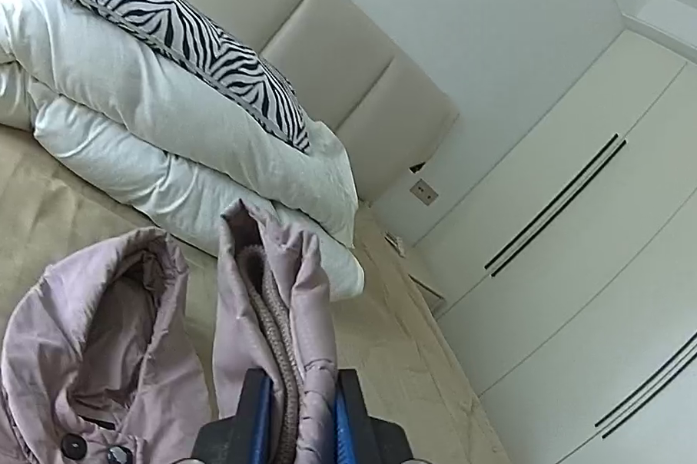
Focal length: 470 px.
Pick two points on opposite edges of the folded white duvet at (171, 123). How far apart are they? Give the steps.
True size ≈ 24.5 cm
Edge pixels: (124, 203), (198, 80)
Size in the image = √((198 − 124)² + (203 − 80)²) = 144 px
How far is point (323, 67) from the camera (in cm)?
161.8
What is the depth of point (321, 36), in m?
1.55
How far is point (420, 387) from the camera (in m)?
1.09
